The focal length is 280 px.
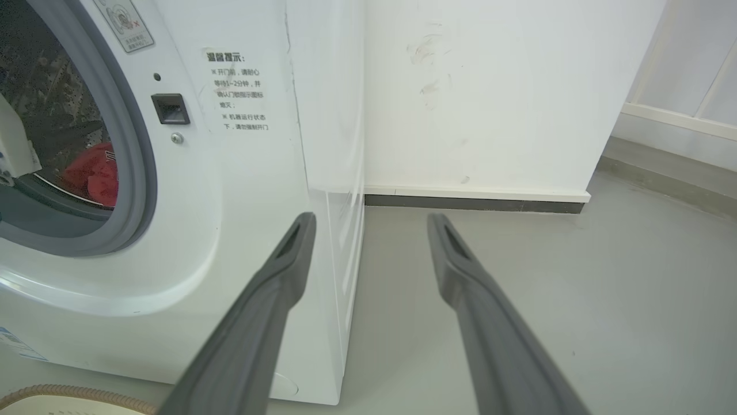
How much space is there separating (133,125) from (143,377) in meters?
0.467

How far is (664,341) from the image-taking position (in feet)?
1.782

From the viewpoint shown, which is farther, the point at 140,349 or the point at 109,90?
the point at 140,349

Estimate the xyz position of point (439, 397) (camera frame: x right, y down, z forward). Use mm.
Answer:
(124, 330, 475)

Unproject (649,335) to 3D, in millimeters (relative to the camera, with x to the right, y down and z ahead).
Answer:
(590, 273, 556)

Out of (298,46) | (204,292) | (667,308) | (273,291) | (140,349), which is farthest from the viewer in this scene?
(667,308)

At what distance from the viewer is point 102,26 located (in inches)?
6.93

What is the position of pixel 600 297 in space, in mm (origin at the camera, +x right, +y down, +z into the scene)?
(544, 216, 639)

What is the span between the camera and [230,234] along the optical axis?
243 millimetres

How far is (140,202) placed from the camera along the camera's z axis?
255 millimetres

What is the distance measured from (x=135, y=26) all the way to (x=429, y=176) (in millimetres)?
778

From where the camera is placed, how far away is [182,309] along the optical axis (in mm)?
316

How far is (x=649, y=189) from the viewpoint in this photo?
1014mm

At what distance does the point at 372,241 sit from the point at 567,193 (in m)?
0.610

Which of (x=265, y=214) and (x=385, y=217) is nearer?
(x=265, y=214)

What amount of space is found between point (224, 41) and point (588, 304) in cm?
81.1

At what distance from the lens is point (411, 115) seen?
78.1 centimetres

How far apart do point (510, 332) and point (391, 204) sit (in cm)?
87.9

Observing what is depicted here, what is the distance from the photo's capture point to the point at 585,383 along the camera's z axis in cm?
48.7

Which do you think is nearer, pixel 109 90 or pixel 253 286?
pixel 253 286

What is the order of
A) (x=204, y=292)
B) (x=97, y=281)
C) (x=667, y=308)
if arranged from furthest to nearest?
(x=667, y=308) > (x=97, y=281) > (x=204, y=292)

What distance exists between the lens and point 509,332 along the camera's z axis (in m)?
0.066

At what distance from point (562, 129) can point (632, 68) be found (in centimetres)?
20.4
